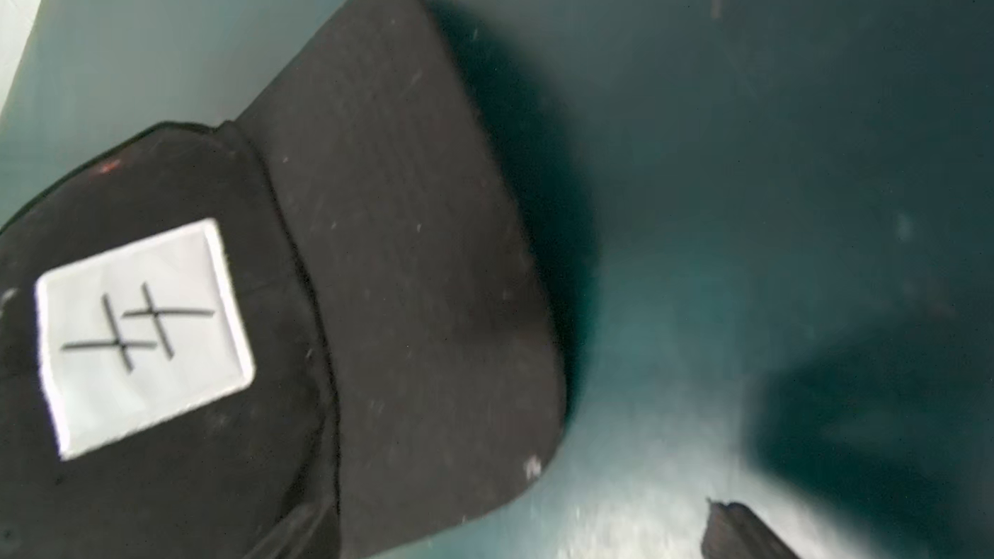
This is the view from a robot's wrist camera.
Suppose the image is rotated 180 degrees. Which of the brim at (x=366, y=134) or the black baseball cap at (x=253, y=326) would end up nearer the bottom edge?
the brim
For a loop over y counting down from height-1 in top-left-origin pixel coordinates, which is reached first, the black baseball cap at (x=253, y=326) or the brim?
the black baseball cap
